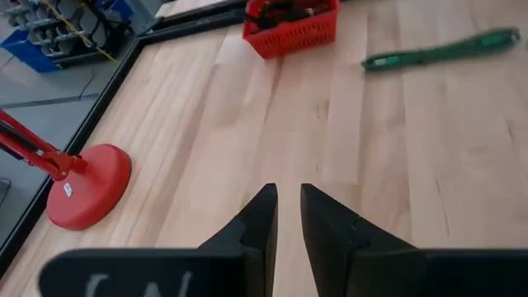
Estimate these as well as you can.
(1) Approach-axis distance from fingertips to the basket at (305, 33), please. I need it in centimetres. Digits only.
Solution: 35.5
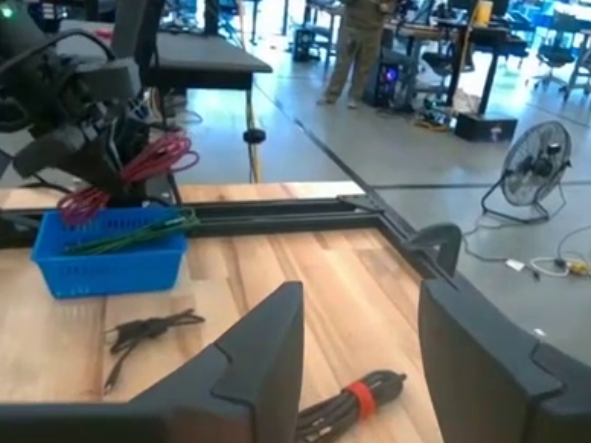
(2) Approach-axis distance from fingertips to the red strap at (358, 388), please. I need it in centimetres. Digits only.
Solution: 25.3
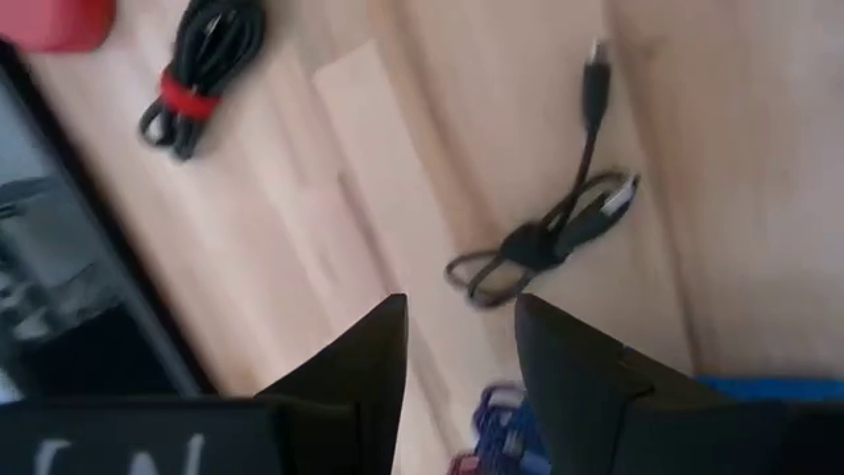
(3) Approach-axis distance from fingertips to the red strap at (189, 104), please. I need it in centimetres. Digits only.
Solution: 14.9
